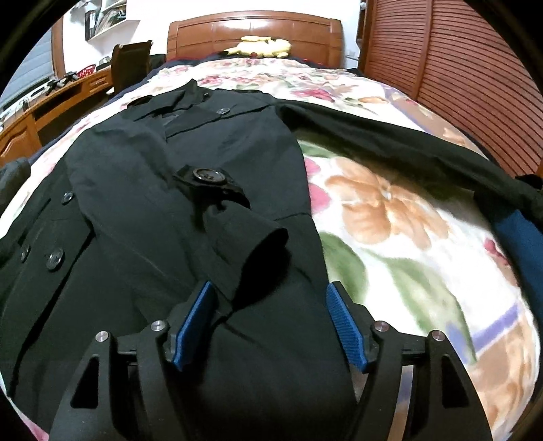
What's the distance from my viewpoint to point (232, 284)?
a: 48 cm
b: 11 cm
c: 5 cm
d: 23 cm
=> b
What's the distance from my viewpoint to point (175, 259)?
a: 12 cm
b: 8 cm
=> a
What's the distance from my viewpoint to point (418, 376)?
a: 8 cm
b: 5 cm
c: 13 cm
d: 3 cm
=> b
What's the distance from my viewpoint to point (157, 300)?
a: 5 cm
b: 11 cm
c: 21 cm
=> b
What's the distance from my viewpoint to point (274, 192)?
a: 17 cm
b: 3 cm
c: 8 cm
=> a
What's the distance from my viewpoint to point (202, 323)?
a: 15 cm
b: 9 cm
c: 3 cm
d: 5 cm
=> b
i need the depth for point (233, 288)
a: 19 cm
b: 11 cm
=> b
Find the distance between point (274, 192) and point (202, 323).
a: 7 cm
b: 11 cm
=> b
